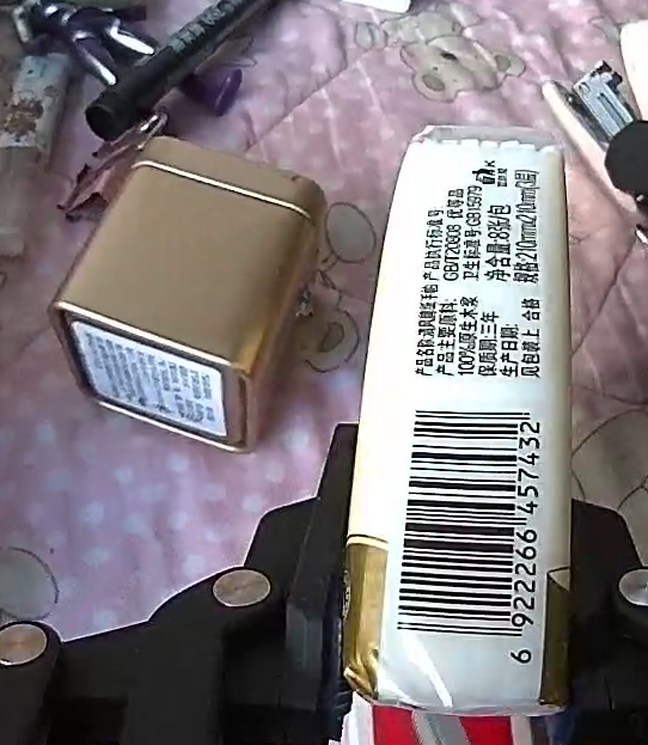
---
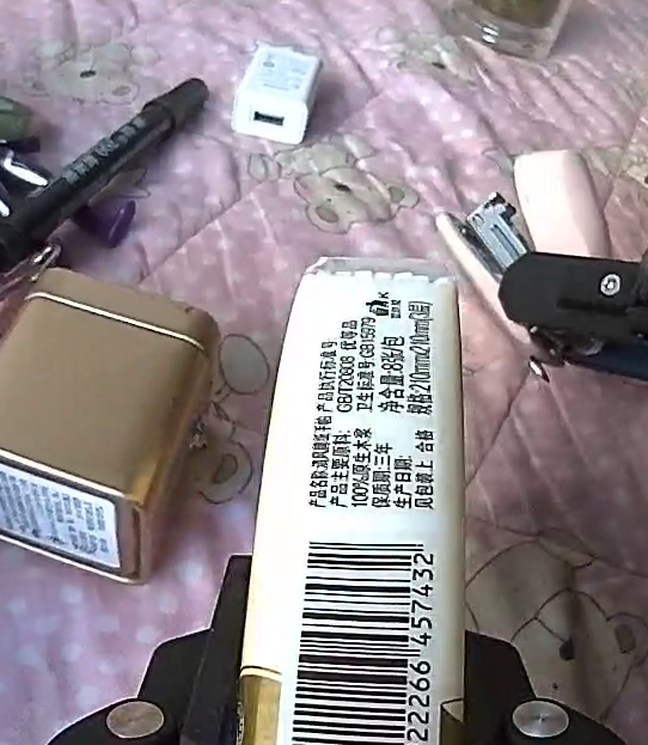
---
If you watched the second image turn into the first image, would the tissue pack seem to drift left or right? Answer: right
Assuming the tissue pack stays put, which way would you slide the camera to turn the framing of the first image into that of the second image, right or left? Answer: right
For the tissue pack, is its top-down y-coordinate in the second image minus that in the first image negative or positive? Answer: positive
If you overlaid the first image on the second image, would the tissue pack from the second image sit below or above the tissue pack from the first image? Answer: below
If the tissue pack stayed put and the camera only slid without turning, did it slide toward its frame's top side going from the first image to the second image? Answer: yes
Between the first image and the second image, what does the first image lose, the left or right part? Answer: right
